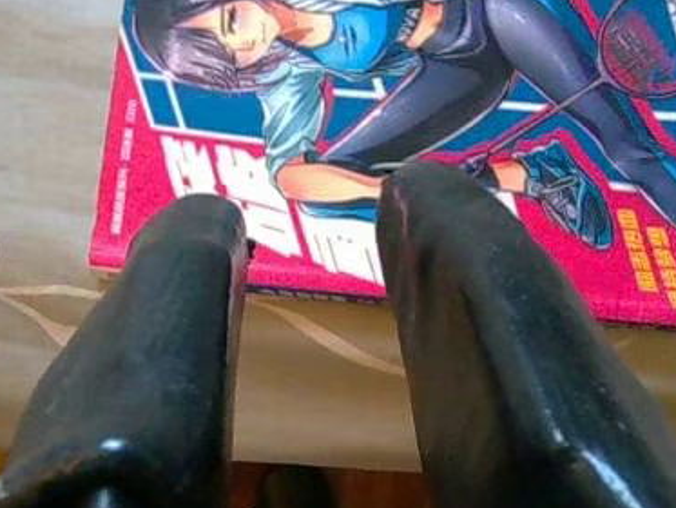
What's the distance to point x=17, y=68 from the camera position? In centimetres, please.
25.2 cm
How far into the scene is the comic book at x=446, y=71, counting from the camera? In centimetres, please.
25.1 cm
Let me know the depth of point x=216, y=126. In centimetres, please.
24.8 cm
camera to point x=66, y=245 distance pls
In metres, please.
0.250 m
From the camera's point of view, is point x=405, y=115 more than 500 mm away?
no
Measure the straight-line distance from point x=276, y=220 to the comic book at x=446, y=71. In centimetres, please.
7.8 cm
